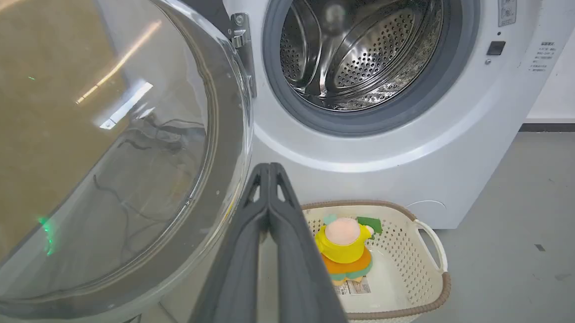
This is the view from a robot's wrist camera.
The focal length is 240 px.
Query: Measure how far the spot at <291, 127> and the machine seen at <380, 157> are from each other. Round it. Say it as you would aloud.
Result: Twenty centimetres
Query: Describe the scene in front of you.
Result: A white front-loading washing machine stands with its round door swung open to the left, showing a shiny metal drum. Below it, on a grey floor, is a cream basket holding some colourful items. Your dark gripper reaches in from the bottom of the view.
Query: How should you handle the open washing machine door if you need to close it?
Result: Push it gently by its rim so that it swings on its hinge, keeping your gripper clear of the gap as it shuts.
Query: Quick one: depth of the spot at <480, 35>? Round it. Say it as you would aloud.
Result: Thirty-seven centimetres
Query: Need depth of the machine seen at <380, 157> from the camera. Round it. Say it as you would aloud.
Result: Fifty-two centimetres
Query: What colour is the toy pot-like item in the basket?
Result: It is yellow.
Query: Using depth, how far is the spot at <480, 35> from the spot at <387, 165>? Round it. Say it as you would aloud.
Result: Twenty-seven centimetres
